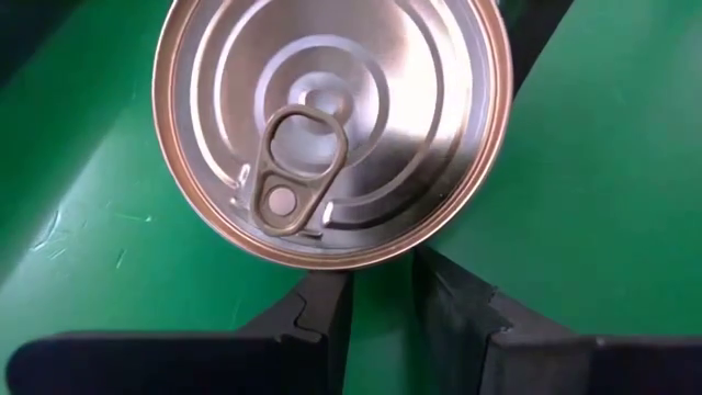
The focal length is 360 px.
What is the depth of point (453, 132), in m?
0.100
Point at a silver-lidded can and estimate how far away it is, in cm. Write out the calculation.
Location: (332, 100)
Opposite edges: (158, 134), (502, 134)
Size in the image = 502 - 158 = 344 px
Physical size: about 9.8 cm
Depth = focal length * physical size / size in the image = 360 * 9.8 / 344 = 10.3 cm
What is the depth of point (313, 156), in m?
0.104
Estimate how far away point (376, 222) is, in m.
0.101
